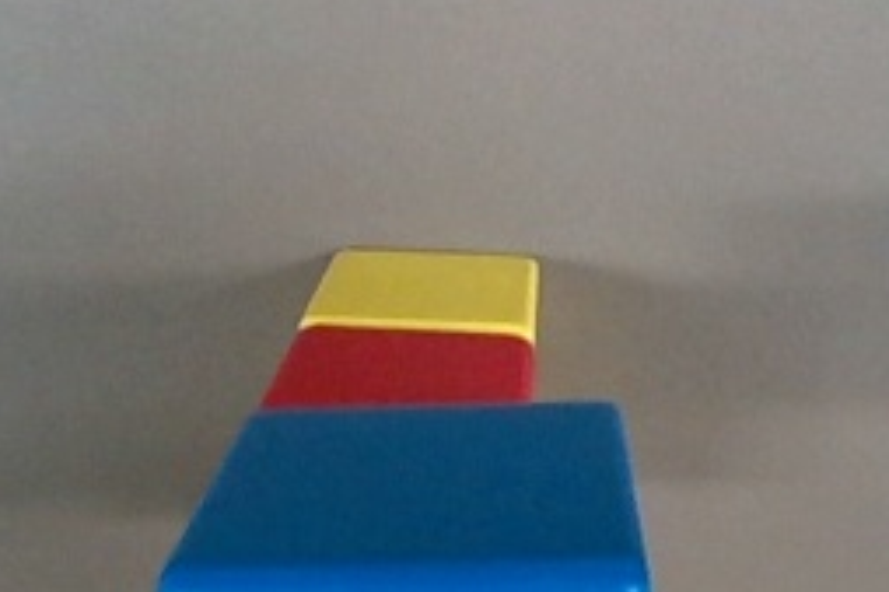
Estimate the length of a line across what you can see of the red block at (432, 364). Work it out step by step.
Actual span ≈ 4.9 cm
Edges: (280, 368), (532, 362)
Span in the image = √((532 - 280)² + (368 - 362)²) = 252 px
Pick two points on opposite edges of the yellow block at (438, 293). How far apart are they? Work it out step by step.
Actual span ≈ 4.9 cm
Edges: (318, 286), (538, 299)
Span in the image = √((538 - 318)² + (299 - 286)²) = 220 px
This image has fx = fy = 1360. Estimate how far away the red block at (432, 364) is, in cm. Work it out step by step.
Depth = focal length × actual span / span in the image = 1360 × 4.9 / 252 = 26.4 cm
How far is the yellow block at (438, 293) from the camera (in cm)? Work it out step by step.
Depth = focal length × actual span / span in the image = 1360 × 4.9 / 220 = 30.3 cm
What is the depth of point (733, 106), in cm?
31.3
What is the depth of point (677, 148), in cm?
31.6
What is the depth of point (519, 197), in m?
0.321
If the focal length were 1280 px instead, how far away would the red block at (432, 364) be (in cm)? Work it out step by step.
Depth = focal length × actual span / span in the image = 1280 × 4.9 / 252 = 24.9 cm
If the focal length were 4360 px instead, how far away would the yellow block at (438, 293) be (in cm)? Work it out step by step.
Depth = focal length × actual span / span in the image = 4360 × 4.9 / 220 = 97.1 cm
